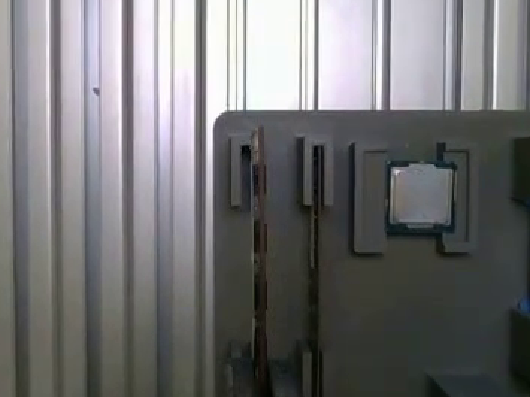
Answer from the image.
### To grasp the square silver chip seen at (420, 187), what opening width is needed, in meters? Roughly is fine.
Something like 0.03 m.

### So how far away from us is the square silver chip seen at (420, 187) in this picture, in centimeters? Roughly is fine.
It's 30 cm away.

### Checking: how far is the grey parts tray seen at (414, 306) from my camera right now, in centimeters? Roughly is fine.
The camera is 32 cm from the grey parts tray seen at (414, 306).

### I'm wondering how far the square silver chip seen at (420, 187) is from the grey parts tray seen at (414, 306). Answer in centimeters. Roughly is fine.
I get 7 cm.

